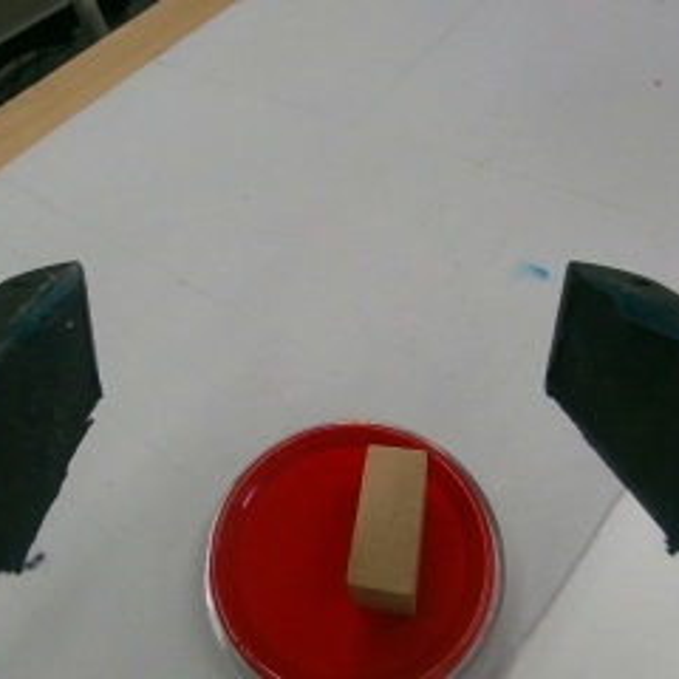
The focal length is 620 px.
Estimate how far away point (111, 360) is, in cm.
23.6
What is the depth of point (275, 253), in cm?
25.5
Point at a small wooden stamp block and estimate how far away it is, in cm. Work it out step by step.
Location: (386, 527)
Opposite edges: (355, 526), (422, 533)
Size in pixels = sqrt((422 - 355)**2 + (533 - 526)**2) = 67 px
True size ~ 1.5 cm
Depth = focal length * true size / size in pixels = 620 * 1.5 / 67 = 13.9 cm
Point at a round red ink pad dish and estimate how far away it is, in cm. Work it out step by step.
Location: (284, 553)
Opposite edges: (207, 550), (499, 550)
Size in pixels = 499 - 207 = 292 px
True size ~ 7.7 cm
Depth = focal length * true size / size in pixels = 620 * 7.7 / 292 = 16.3 cm
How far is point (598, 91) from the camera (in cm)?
28.2
